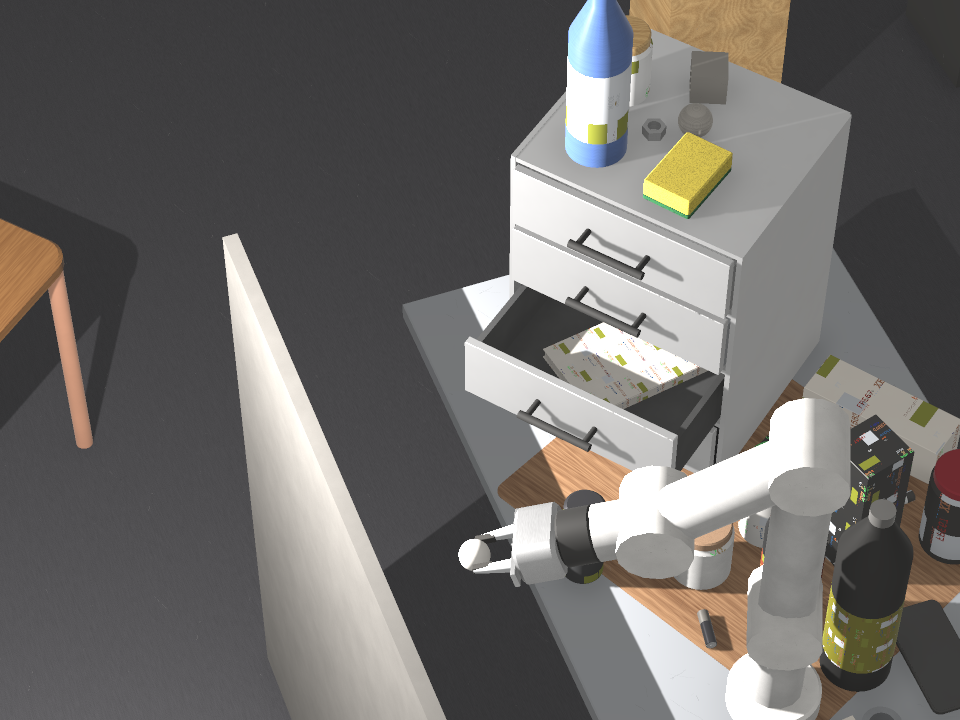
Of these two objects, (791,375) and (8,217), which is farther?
(8,217)

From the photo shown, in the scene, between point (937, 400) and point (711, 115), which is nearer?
point (711, 115)

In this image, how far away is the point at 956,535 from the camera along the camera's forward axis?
3.428m

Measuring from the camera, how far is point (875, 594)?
10.503 ft

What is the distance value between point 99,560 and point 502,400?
115.9 cm

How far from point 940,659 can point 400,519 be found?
129.6 centimetres

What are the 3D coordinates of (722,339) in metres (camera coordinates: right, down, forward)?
(0.295, -0.025, 3.346)

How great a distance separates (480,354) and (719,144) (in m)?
0.398

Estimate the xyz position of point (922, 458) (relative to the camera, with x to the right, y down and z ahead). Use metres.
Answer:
(0.568, 0.127, 3.535)

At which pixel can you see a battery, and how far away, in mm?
[707,628], 3402 mm

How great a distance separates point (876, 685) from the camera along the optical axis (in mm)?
3359

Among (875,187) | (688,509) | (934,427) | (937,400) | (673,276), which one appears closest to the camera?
(688,509)

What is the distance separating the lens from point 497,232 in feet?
15.997

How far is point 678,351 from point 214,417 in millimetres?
1386

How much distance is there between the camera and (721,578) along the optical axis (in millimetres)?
3446

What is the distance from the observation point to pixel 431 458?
454.9cm

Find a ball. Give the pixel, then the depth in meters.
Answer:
(473, 553), 3.152 meters

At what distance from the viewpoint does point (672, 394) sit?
11.521 feet

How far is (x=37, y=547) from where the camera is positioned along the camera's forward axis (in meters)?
4.433
